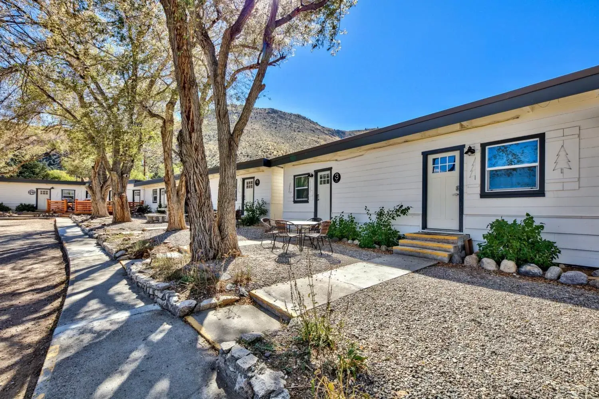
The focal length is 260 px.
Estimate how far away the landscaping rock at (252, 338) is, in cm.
215.6
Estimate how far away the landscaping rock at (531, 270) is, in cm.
414.1
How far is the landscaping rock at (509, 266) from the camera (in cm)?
432.8
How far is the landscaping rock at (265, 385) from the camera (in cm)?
157.3
